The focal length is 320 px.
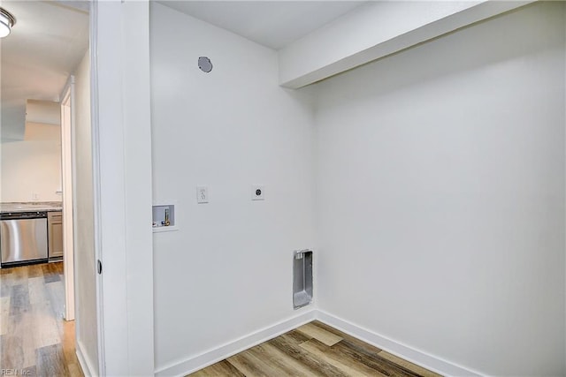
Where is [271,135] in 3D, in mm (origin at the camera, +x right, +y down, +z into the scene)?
(-90, -432, 2568)

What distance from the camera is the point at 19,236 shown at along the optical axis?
511cm

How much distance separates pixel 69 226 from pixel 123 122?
202 centimetres

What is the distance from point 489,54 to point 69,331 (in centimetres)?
379

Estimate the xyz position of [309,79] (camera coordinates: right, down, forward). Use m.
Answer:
(0.20, -0.85, 2.48)

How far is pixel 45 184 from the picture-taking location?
19.5 ft

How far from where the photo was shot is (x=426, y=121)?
6.91 feet

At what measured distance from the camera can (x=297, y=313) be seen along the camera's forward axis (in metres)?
2.79

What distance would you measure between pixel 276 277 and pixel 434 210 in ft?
4.39

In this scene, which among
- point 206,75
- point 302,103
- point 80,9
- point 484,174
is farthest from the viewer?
point 302,103

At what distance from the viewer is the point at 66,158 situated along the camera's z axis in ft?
9.89

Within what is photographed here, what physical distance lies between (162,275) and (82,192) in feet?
2.72

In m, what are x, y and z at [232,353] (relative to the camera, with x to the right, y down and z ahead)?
(-0.37, 1.22, 2.32)

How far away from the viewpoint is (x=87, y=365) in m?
2.07

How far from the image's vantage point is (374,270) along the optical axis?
8.01 ft

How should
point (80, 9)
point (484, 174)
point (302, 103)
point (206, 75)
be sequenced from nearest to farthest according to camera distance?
point (80, 9) < point (484, 174) < point (206, 75) < point (302, 103)

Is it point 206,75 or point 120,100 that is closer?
point 120,100

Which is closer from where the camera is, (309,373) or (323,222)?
(309,373)

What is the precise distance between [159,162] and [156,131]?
19 cm

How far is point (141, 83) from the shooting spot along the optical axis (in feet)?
5.54

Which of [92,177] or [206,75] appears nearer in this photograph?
[92,177]

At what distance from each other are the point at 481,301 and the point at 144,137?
2.17m

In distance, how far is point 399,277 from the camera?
229cm
